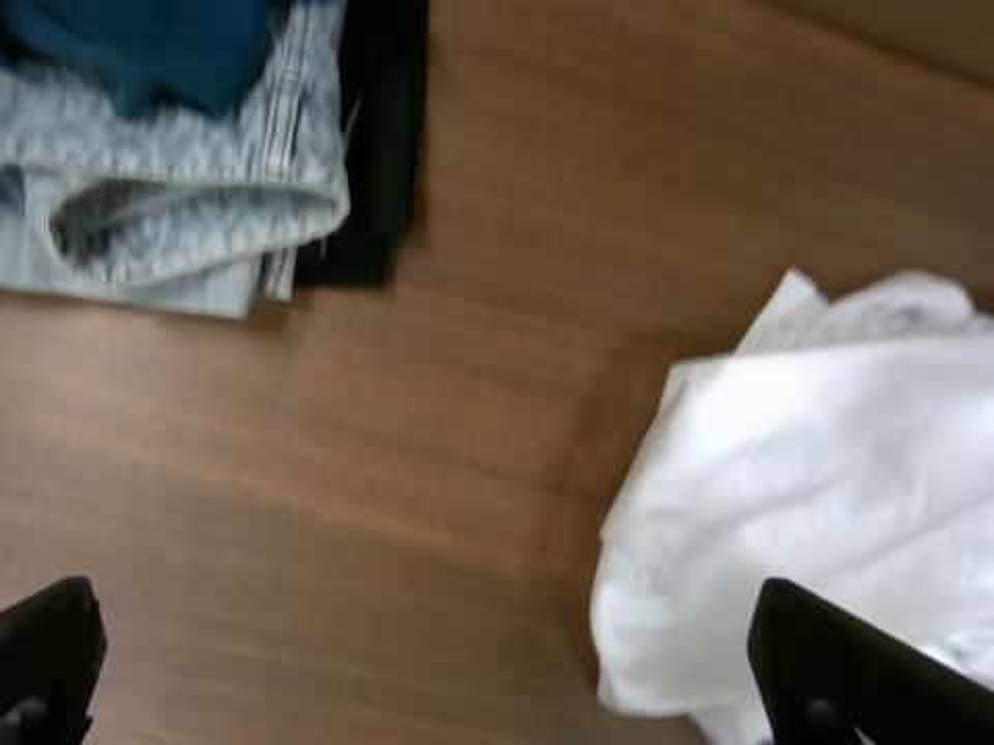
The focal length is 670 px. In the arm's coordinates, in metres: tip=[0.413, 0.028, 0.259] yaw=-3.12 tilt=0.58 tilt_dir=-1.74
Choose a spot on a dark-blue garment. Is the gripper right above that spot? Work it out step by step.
Dark-blue garment: at (123, 32)
Going straight down, the gripper lands at: (365, 493)
Error right in the image ≈ -0.104 m
Error up in the image ≈ 0.188 m
Image right, in the arm's axes = (cos(yaw), sin(yaw)) = (cos(-3.12), sin(-3.12)) = (-1.000, -0.022)
Image up, in the arm's axes = (-sin(yaw), cos(yaw)) = (0.022, -1.000)
Move = error right × image right + error up × image up = -0.104 × (-1.000, -0.022) + 0.188 × (0.022, -1.000) = (0.108, -0.186) m
Goal = tip + move = (0.413, 0.028) + (0.108, -0.186) = (0.521, -0.158) m
Length of the move = √(0.108² + (-0.186)²) = 0.215 m
Lined up (within 0.02 m)? 0.215 ≥ 0.02, so no
